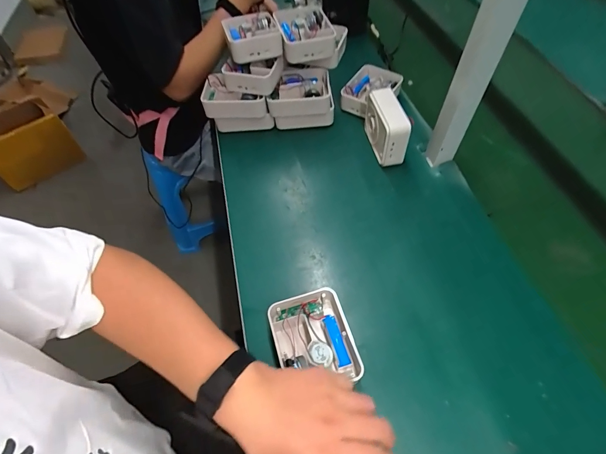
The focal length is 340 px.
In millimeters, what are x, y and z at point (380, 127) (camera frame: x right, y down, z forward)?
(145, -188, 639)

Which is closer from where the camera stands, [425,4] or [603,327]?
[603,327]

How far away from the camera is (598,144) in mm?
740

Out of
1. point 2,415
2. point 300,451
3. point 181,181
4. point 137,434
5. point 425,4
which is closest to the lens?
point 2,415

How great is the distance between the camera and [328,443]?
1.020ft

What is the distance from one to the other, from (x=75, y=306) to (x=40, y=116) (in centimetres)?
153.1

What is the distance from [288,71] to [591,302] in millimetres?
669

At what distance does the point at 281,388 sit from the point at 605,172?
825 millimetres

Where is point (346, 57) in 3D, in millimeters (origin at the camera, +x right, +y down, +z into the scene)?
(103, -400, 799)

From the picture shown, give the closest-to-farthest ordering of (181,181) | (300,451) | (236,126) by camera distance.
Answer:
(300,451) < (236,126) < (181,181)

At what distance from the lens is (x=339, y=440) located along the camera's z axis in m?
0.316

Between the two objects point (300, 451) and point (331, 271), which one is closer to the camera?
point (300, 451)

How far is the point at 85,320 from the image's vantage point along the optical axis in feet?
1.161

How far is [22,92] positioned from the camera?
6.013 ft

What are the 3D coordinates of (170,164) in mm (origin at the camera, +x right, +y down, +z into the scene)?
(-389, -184, 994)

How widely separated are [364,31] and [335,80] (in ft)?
1.079

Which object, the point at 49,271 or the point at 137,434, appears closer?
the point at 49,271

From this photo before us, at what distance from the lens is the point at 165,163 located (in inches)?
39.50

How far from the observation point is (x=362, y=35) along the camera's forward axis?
943 mm

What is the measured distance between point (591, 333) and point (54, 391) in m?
0.663

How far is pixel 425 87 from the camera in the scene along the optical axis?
0.936m

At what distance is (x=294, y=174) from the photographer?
2.482 ft

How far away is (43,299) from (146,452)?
0.209 m
